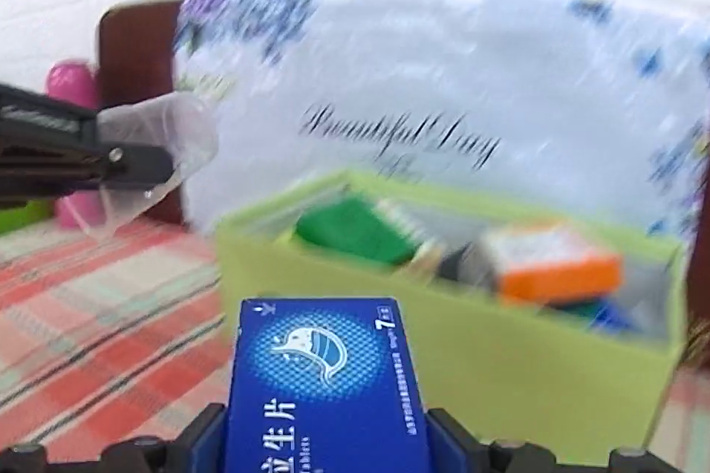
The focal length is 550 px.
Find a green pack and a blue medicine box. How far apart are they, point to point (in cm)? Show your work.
Green pack: pixel (361, 233), depth ≈ 35.0 cm
Blue medicine box: pixel (331, 434), depth ≈ 11.0 cm
Offset across the image ≈ 6.7 cm
Depth offset = 35.0 - 11.0 = 24.0 cm
Total distance = √(offset across the image² + depth offset²) = √(6.7² + 24.0²) = 24.9 cm
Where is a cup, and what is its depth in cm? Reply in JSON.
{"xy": [157, 144], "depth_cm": 19.2}
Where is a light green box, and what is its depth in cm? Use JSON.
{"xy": [472, 337], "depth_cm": 25.4}
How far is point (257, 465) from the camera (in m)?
0.10
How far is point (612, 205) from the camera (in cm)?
34.4
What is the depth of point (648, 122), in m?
0.31
